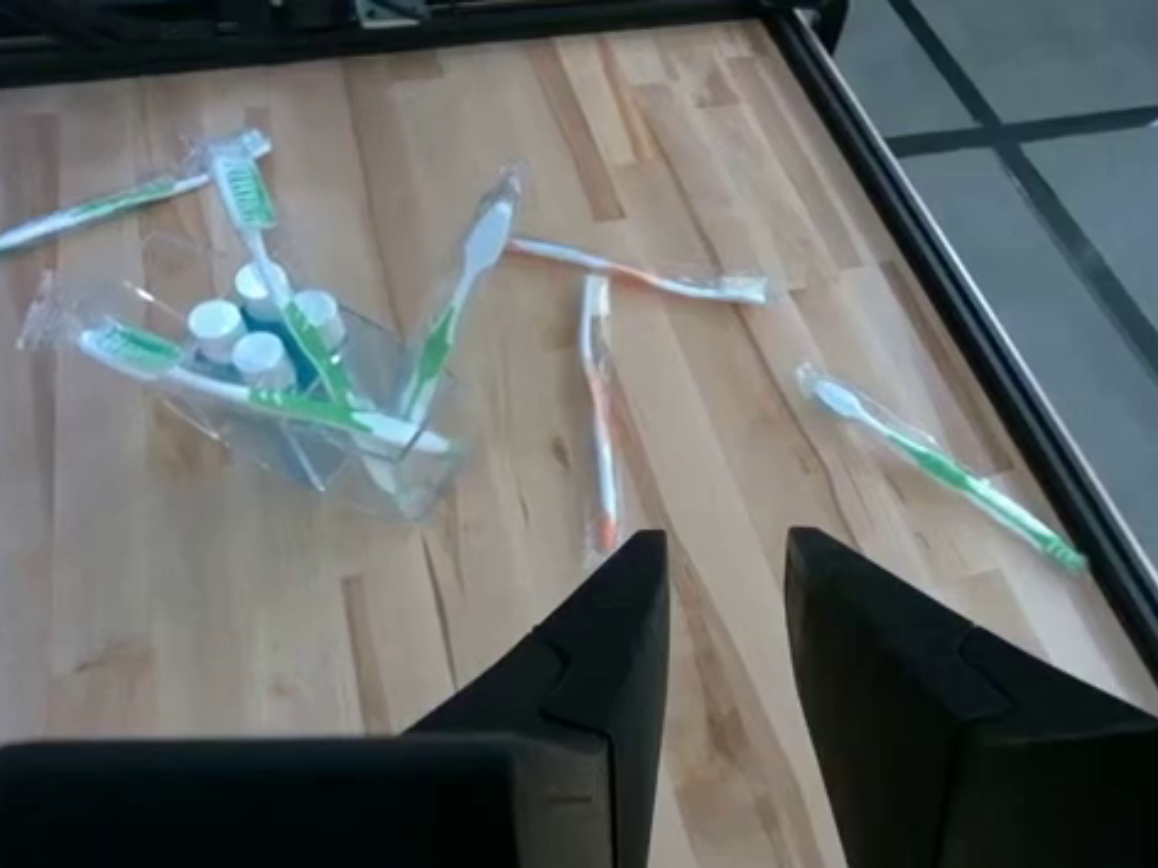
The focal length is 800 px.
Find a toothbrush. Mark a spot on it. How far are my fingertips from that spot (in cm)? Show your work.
Where the fingertips would meet: pixel (742, 573), depth ≈ 10.9 cm
Toothbrush: pixel (825, 391), depth ≈ 49.6 cm
Forward = object depth − fingertip depth = 49.6 − 10.9 = 38.7 cm
Right of the fingertips ≈ 8.9 cm
Down from the fingertips ≈ -4.7 cm
Distance = √(forward² + right² + down²) = √(38.7² + 8.9² + (-4.7)²) = 40.0 cm
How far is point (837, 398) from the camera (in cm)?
49.3
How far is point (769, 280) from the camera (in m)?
0.543
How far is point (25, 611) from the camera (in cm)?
38.1
